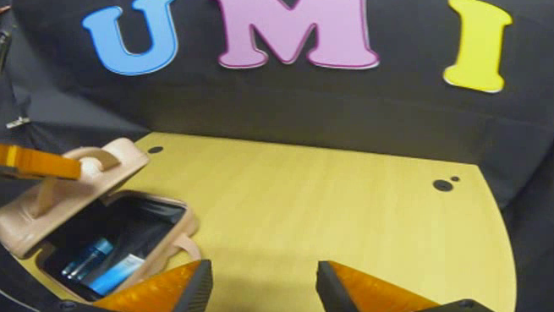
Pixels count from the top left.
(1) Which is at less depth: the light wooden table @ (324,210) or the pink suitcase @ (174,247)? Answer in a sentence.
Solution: The pink suitcase is the nearer one.
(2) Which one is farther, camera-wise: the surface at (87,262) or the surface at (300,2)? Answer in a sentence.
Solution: The surface at (300,2) is deeper.
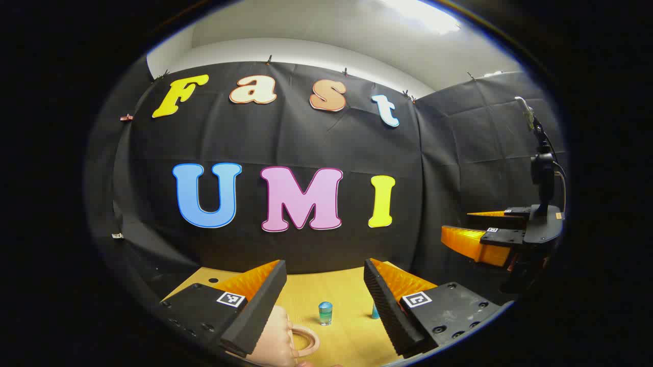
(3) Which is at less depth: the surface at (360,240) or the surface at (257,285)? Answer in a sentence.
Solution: The surface at (257,285) is the nearer one.
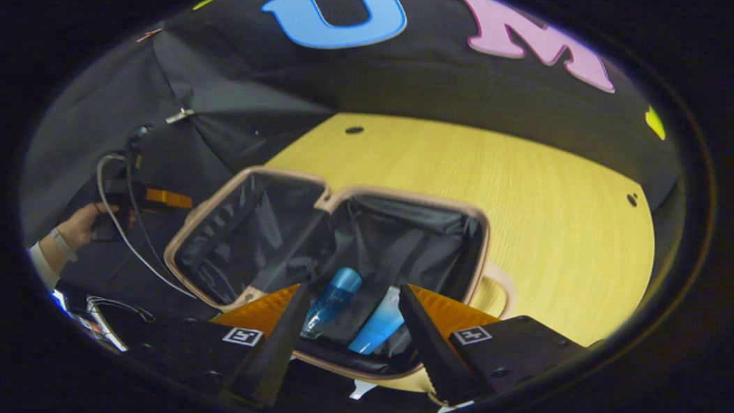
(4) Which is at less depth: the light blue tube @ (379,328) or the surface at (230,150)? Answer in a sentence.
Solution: The light blue tube @ (379,328) is the nearer one.
